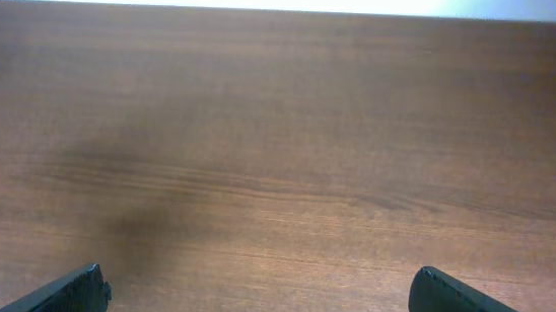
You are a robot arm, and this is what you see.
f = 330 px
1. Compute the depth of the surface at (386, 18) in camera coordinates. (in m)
Around 0.642 m.
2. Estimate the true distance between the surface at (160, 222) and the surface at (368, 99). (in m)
Roughly 0.341 m.
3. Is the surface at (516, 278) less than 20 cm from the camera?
no
